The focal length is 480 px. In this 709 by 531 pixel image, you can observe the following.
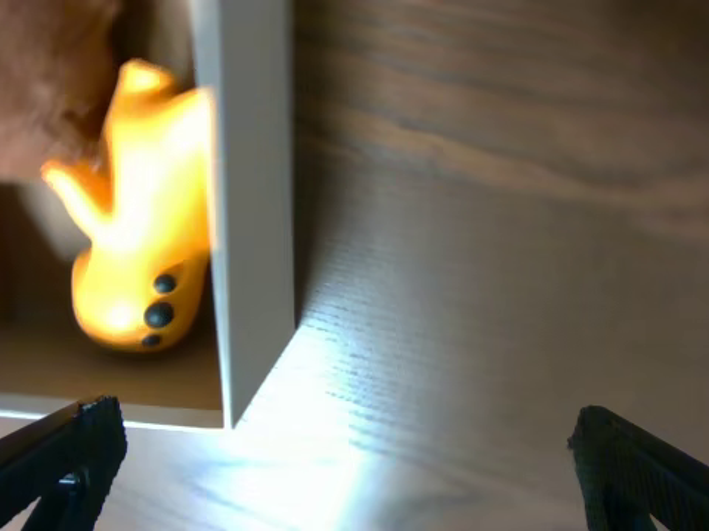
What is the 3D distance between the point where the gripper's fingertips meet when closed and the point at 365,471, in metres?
0.22

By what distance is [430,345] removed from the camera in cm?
27.0

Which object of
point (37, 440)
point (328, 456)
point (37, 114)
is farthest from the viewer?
point (328, 456)

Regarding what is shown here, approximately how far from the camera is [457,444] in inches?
11.14

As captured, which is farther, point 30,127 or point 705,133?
point 705,133

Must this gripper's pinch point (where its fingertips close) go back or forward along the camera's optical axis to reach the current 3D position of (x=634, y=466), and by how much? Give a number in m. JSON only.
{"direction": "back", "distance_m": 0.017}

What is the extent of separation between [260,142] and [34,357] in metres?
0.16

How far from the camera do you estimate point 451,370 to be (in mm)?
272

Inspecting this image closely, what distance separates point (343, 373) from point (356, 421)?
31mm

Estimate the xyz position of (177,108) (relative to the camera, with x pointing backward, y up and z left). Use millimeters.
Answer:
(-199, 66, 74)

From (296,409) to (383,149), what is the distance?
0.16 metres

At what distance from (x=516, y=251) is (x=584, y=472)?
0.17 metres

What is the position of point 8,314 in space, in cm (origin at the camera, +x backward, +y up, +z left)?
(-28.6, -3.0, 21.2)

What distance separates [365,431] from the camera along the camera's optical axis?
0.946 feet

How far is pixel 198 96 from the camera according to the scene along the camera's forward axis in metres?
0.20

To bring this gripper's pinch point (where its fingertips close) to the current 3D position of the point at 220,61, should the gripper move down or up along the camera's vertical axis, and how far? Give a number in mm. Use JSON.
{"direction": "up", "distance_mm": 104}

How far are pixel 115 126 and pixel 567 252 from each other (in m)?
0.22

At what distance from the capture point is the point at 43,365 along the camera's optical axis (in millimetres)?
231

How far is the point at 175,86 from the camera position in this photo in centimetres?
21.3

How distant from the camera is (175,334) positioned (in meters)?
0.23

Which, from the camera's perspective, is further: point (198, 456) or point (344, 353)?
point (198, 456)

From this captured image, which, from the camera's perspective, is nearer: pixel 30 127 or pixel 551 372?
pixel 30 127

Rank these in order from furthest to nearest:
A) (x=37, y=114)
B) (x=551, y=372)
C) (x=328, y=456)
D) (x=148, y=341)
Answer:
1. (x=328, y=456)
2. (x=551, y=372)
3. (x=148, y=341)
4. (x=37, y=114)

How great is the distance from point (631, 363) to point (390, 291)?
135mm

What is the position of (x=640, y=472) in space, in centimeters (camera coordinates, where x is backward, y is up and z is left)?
(-7.6, -3.3, -4.5)

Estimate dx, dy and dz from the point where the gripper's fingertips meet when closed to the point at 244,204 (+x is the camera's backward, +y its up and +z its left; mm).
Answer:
(-92, 59, 41)

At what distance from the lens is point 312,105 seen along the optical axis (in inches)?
9.73
